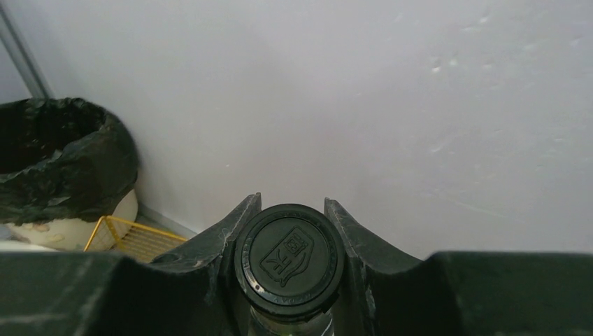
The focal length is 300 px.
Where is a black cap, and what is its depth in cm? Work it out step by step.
Position in the image: (289, 252)
Endpoints: (284, 316), (294, 204)
Apparent span = sqrt((294 - 284)**2 + (316 - 204)**2) = 112 px
Actual span ~ 3.3 cm
Distance = focal length * actual span / apparent span = 300 * 3.3 / 112 = 8.8 cm
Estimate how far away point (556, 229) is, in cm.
29.8
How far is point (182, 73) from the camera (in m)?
0.431
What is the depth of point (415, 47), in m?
0.271
